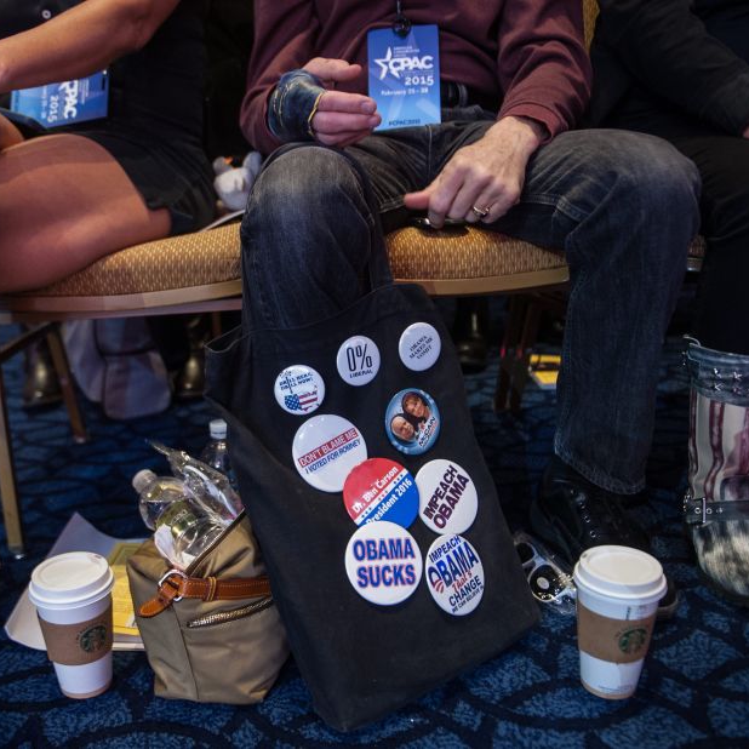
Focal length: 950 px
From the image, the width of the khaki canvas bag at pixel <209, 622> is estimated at 18.4 cm.
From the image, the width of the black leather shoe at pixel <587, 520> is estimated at 9.5 cm.
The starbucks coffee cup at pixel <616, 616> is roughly 7.5 cm across.
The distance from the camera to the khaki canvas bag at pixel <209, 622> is 94.8 cm.
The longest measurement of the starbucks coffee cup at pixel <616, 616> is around 14.8 cm.
